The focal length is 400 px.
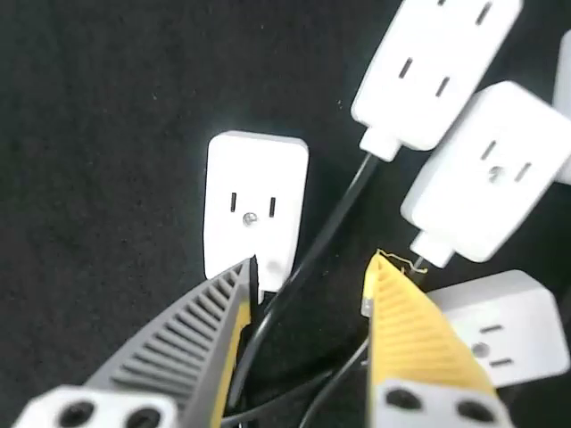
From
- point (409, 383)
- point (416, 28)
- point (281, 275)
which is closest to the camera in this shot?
point (409, 383)

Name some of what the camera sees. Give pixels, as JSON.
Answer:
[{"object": "black cable", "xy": [332, 223]}]

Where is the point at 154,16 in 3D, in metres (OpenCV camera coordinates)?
(-0.051, -0.078, 0.159)

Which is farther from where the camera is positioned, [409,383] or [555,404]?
[555,404]

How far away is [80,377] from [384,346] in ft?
0.462

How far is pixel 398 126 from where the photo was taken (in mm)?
133

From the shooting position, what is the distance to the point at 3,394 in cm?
17.6

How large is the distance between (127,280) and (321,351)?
0.086 meters

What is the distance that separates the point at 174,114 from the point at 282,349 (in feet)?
0.346

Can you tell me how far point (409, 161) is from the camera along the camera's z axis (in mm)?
157

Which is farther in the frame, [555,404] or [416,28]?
[555,404]

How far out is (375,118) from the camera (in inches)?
5.23

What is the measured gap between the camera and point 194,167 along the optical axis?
163mm

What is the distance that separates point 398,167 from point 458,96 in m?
0.036

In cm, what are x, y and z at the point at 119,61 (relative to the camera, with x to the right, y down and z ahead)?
(-6.6, -6.1, 16.2)

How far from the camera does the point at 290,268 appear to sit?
0.148m

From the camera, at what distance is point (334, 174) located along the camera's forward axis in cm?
16.0

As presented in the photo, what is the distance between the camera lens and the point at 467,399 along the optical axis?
0.244 feet
